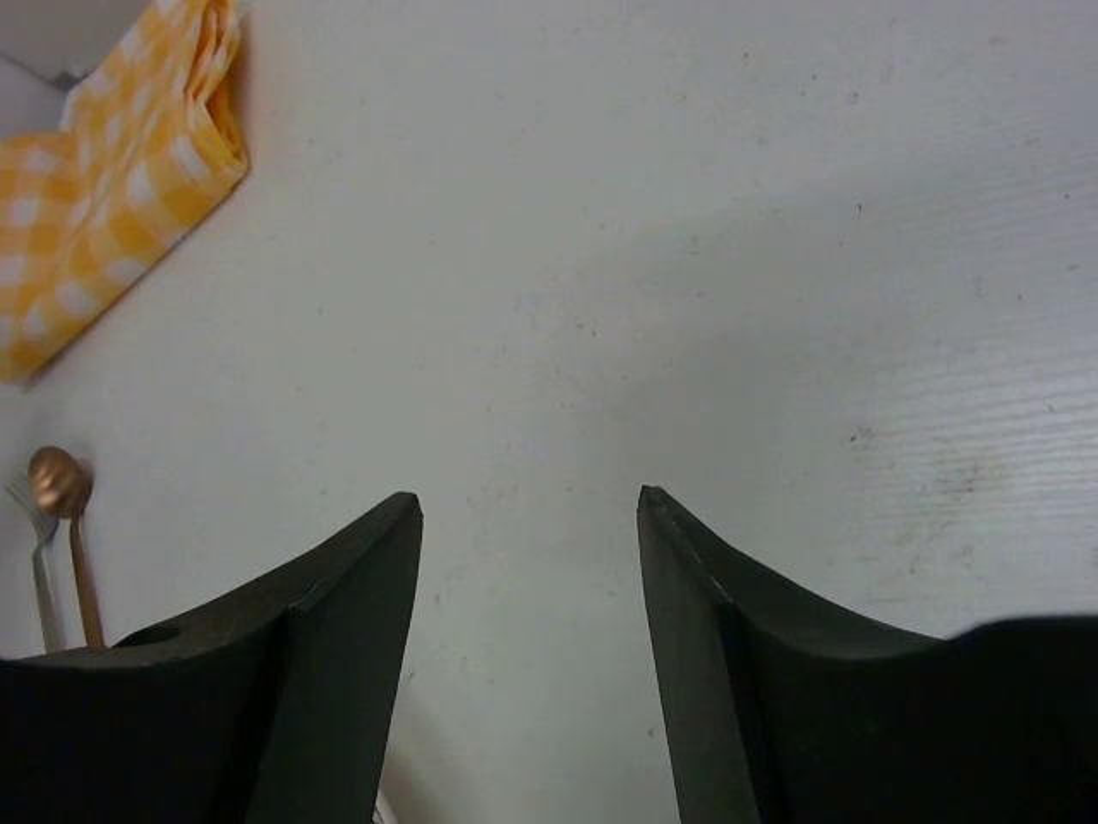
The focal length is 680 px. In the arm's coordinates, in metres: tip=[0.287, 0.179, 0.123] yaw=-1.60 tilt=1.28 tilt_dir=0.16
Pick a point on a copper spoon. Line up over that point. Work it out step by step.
Copper spoon: pixel (59, 479)
Where the gripper would land: (697, 558)
Gap right in the image ≈ -0.431 m
Gap up in the image ≈ 0.085 m
Image right, in the arm's axes = (cos(yaw), sin(yaw)) = (cos(-1.60), sin(-1.60)) = (-0.029, -1.000)
Image up, in the arm's axes = (-sin(yaw), cos(yaw)) = (1.000, -0.029)
Move = gap right × image right + gap up × image up = -0.431 × (-0.029, -1.000) + 0.085 × (1.000, -0.029) = (0.097, 0.429) m
Goal = tip + move = (0.287, 0.179) + (0.097, 0.429) = (0.384, 0.608) m
Length of the move = √(0.097² + 0.429²) = 0.440 m
Lined up already (within 0.02 m)? 0.440 ≥ 0.02, so no
